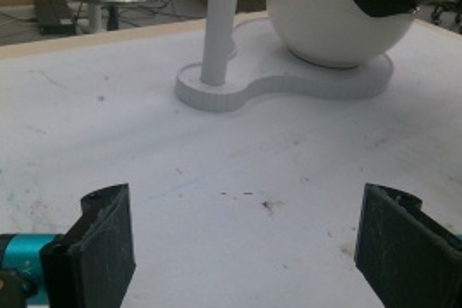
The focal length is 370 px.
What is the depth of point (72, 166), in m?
0.220
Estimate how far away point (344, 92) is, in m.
0.333
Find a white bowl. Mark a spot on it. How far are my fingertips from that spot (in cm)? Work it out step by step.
Where the fingertips would meet: at (246, 227), depth: about 11.2 cm
White bowl: at (325, 30), depth: about 30.7 cm
Ahead = object depth - fingertip depth = 30.7 - 11.2 = 19.5 cm
Right of the fingertips: about 8.4 cm
Down from the fingertips: about -15.2 cm
Straight-line distance = sqrt(ahead^2 + right^2 + down^2) = sqrt(19.5^2 + 8.4^2 + (-15.2)^2) = 26.1 cm
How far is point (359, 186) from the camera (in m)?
0.245
